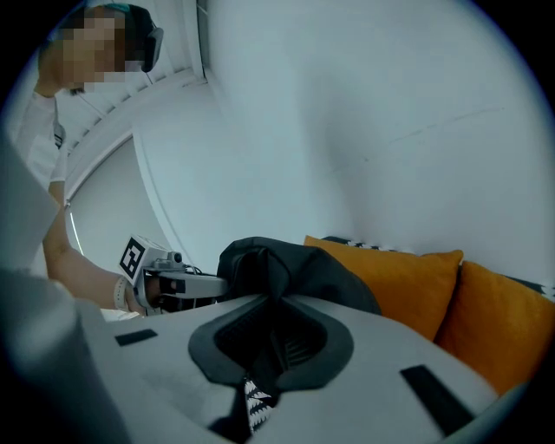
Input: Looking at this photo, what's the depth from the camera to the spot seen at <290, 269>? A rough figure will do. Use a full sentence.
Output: The spot seen at <290, 269> appears at a camera distance of 4 inches.
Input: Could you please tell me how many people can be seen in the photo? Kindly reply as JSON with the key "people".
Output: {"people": 1}
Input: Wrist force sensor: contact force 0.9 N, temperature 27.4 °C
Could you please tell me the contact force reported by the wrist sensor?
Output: The contact force is 0.9 N.
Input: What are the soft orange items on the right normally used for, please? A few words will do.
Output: Leaning or resting on comfortably
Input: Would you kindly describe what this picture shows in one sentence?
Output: A wide-angle view from a gripper shows a dark fabric item ahead, orange cushions on the right, and someone in a white top on the left holding a device with a black-and-white marker, all against a pale wall.
